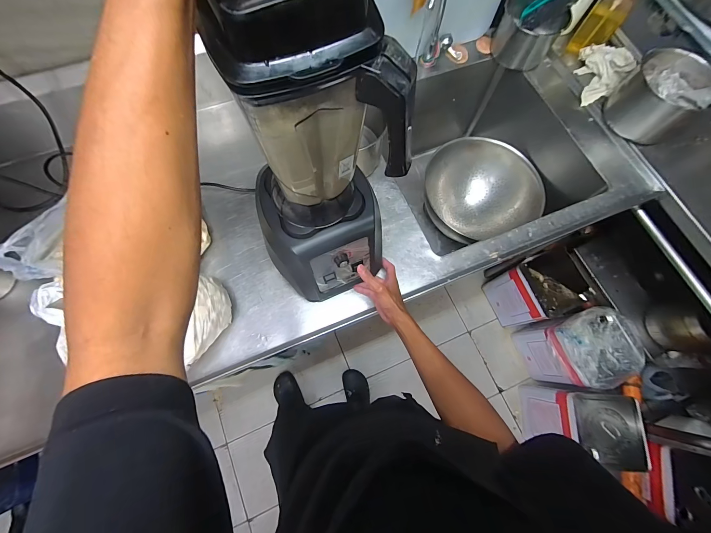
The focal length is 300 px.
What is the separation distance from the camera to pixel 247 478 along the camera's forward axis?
1.277m

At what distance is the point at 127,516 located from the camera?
138mm

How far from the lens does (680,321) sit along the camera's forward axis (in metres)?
1.068

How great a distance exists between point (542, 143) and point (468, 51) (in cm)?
35.7

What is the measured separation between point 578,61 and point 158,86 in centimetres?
116.6

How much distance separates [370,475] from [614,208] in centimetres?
85.6

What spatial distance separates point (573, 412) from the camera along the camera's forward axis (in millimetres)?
1056

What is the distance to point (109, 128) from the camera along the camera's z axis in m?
0.165

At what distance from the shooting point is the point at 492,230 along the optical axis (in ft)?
3.490

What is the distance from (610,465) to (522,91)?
1.270m

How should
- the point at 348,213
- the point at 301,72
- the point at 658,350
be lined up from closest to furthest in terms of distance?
the point at 301,72 < the point at 348,213 < the point at 658,350

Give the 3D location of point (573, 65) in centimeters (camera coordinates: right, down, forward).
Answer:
(65.6, -60.5, 90.2)

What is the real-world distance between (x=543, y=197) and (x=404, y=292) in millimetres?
602

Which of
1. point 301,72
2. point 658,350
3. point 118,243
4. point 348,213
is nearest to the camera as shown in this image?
point 118,243

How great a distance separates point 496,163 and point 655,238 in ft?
1.608

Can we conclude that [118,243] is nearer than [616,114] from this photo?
Yes

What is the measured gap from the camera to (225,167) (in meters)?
0.764

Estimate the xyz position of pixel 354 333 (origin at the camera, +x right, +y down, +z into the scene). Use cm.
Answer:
(-0.6, 32.8, 146.1)

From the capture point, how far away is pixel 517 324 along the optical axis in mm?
1388

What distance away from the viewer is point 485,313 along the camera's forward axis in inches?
58.98

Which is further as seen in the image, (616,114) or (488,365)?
(488,365)

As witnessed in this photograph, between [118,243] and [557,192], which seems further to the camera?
[557,192]

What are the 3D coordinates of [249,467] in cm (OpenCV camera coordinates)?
(-45.9, 87.0, 129.6)
